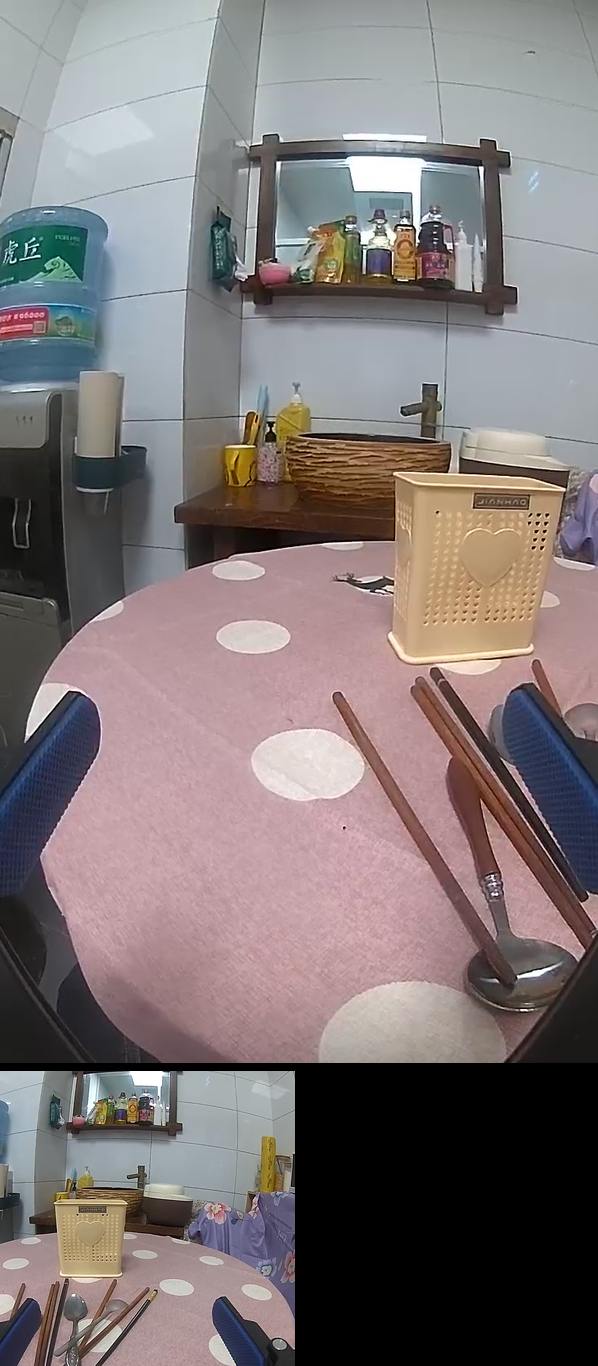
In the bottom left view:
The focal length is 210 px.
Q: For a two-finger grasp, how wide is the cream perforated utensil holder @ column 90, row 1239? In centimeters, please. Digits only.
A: 13.1
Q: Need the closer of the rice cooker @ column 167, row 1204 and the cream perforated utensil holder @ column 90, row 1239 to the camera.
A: cream perforated utensil holder
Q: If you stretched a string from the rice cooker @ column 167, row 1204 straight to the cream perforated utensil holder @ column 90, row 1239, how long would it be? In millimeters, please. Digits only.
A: 574
